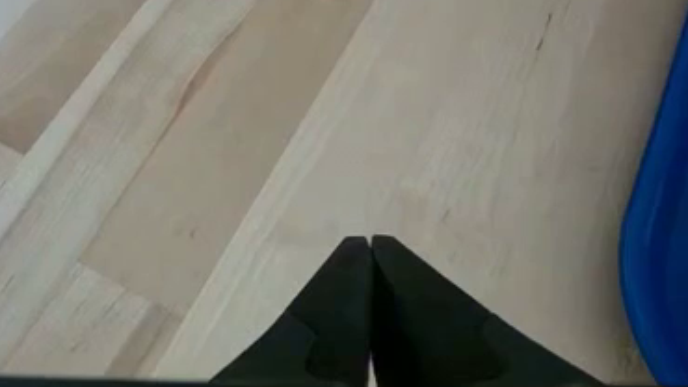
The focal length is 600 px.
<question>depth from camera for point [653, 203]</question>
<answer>Approximately 213 mm.</answer>
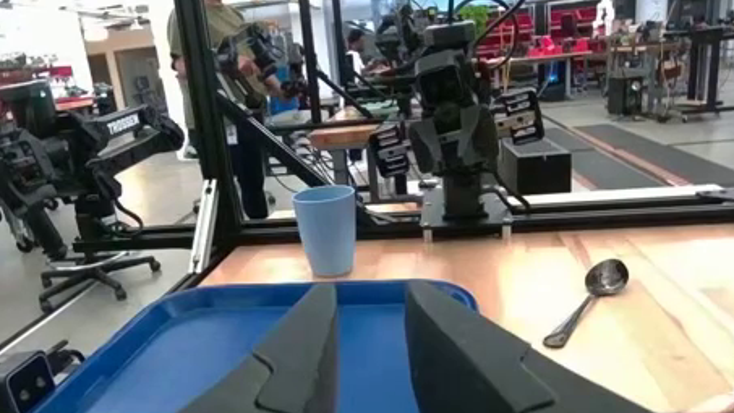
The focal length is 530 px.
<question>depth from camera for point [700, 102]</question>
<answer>Approximately 4953 mm.</answer>
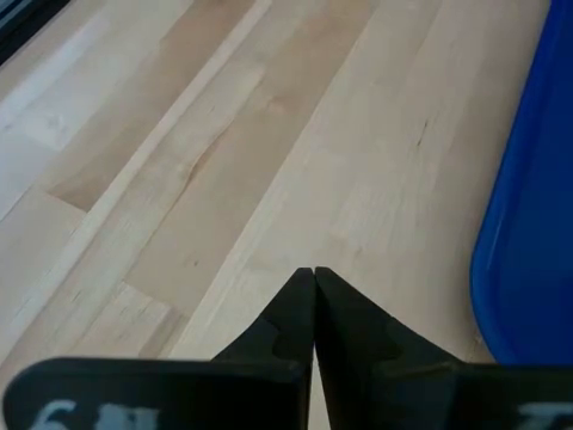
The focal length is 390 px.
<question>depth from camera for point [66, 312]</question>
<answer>Approximately 208 mm.</answer>
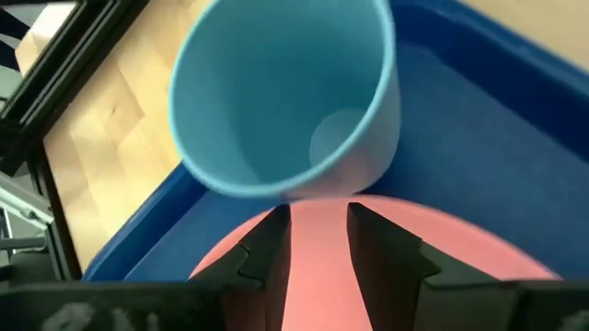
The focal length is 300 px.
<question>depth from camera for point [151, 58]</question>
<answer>Approximately 279 mm.</answer>
